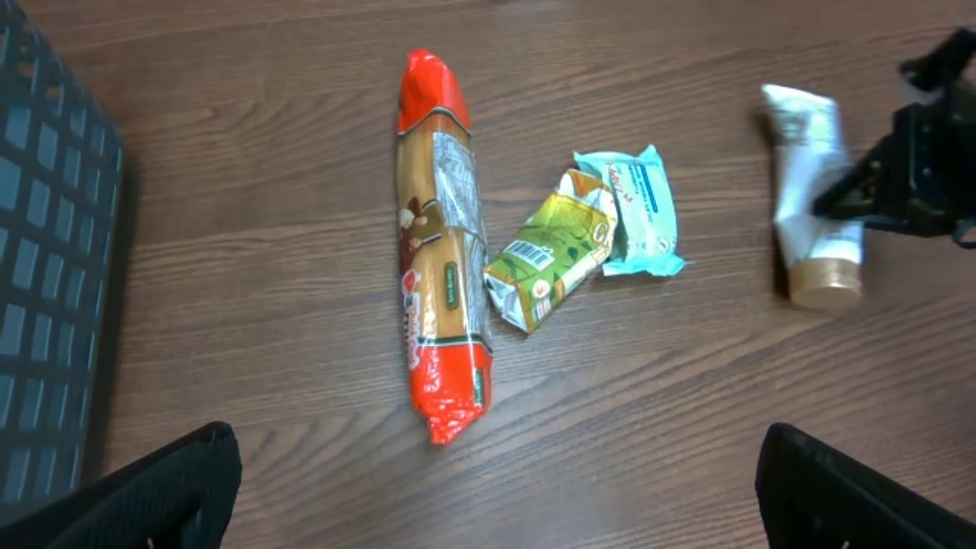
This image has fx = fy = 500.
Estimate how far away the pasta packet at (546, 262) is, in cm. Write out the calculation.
Physical span ≈ 12.9 cm
Edge pixels: (502, 315), (609, 187)
Span in the image = sqrt((609 - 502)^2 + (315 - 187)^2) = 167 px
Depth = focal length * physical span / span in the image = 500 * 12.9 / 167 = 38.6 cm
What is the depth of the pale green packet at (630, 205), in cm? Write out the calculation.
Physical span ≈ 10.5 cm
Edge pixels: (617, 153), (647, 272)
Span in the image = sqrt((647 - 617)^2 + (272 - 153)^2) = 123 px
Depth = focal length * physical span / span in the image = 500 * 10.5 / 123 = 42.7 cm
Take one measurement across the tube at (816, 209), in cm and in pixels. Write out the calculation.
Physical span ≈ 19.3 cm
Edge pixels: (806, 93), (826, 308)
Span in the image = sqrt((826 - 806)^2 + (308 - 93)^2) = 216 px
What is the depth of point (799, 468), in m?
0.077
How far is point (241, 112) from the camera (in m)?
0.433
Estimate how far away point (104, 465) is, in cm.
34.4
